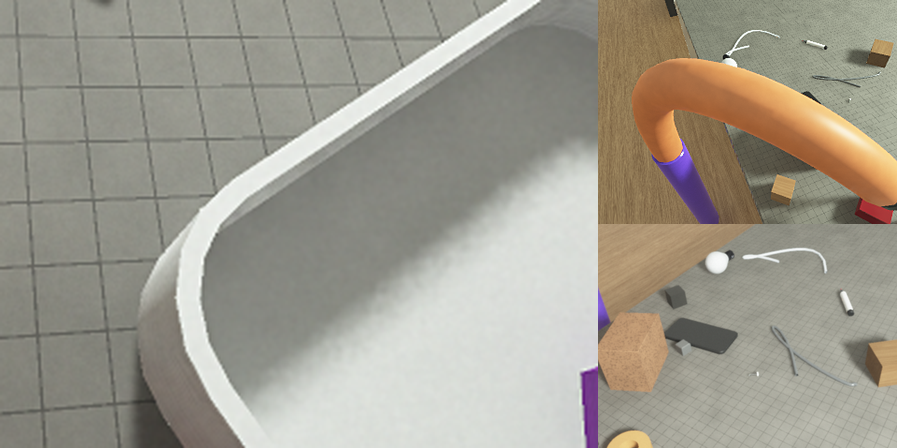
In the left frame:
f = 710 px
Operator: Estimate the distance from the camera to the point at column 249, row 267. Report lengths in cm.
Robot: ~20 centimetres
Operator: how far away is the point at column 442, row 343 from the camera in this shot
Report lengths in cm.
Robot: ~21 centimetres
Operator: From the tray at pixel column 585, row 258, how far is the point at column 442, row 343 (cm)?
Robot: ~6 centimetres
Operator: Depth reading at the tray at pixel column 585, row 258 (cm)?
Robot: ~24 centimetres
